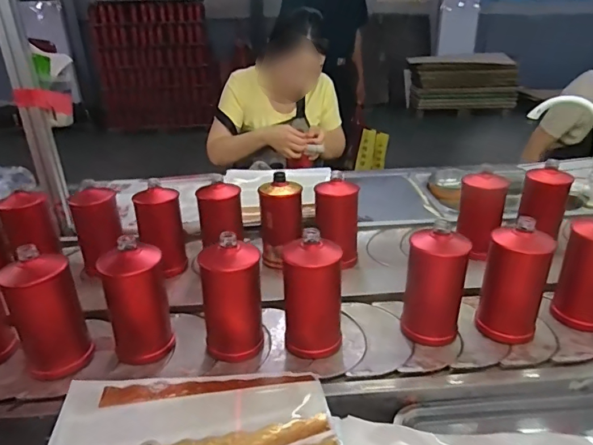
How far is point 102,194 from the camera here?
0.895 metres

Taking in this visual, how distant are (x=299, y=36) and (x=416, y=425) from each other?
1.034 m

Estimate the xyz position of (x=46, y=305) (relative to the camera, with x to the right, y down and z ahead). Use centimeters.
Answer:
(-33.7, 11.2, 60.0)

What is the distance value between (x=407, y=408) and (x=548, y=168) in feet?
1.992

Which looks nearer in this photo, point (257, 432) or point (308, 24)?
point (257, 432)

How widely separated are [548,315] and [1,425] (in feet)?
2.751

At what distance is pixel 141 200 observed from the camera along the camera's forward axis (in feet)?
2.820

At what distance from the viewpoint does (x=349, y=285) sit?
34.92 inches

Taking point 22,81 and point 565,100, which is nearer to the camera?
point 22,81

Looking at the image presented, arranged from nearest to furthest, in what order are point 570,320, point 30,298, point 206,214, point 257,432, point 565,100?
point 257,432
point 30,298
point 570,320
point 206,214
point 565,100

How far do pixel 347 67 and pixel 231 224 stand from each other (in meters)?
1.746

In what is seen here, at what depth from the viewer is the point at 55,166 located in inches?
41.61

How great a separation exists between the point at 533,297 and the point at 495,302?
5.3 cm

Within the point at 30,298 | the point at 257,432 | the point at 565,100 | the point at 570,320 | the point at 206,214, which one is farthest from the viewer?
the point at 565,100

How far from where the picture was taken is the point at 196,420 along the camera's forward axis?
0.536 metres

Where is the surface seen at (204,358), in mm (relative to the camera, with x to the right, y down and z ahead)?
(-143, 209, 686)

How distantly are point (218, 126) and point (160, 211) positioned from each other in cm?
62.7

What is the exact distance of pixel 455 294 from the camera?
0.674 meters

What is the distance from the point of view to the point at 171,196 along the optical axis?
877mm

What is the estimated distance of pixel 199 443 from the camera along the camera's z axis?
514mm

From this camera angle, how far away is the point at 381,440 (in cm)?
53.4

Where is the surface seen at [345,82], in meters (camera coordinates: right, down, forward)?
(0.266, -0.767, 2.432)

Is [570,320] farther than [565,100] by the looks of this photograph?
No
